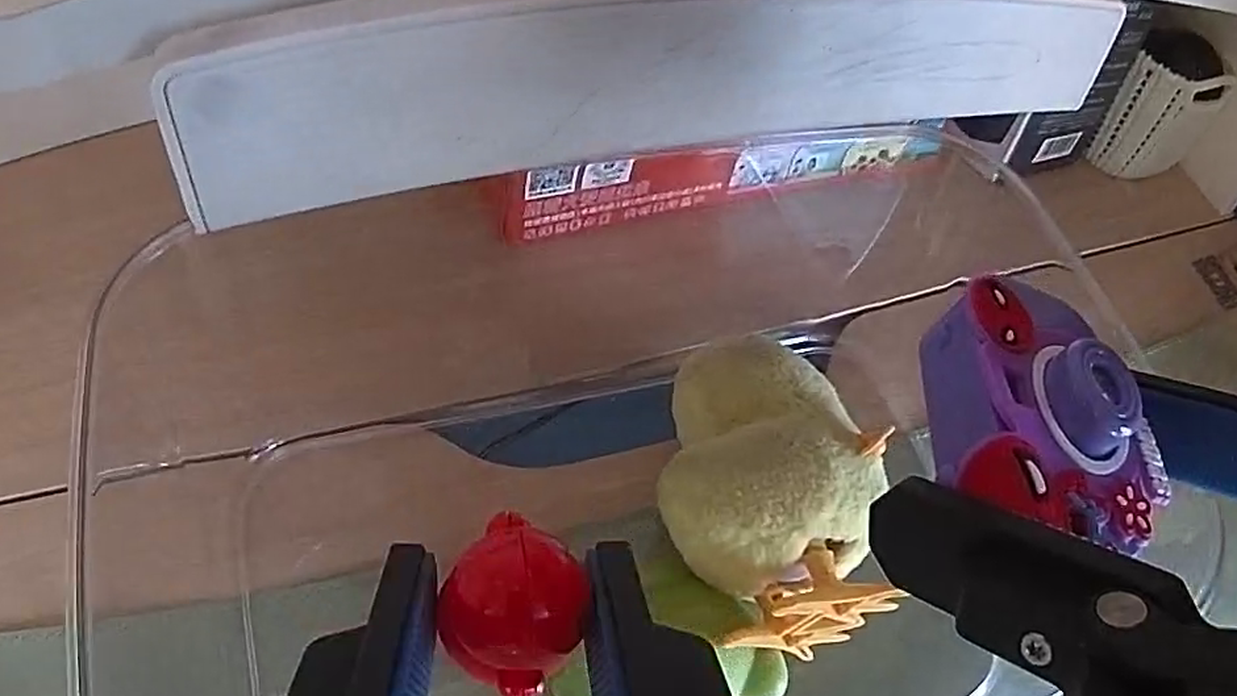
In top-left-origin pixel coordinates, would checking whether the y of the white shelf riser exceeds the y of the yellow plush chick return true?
no

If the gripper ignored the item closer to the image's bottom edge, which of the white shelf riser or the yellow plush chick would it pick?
the white shelf riser

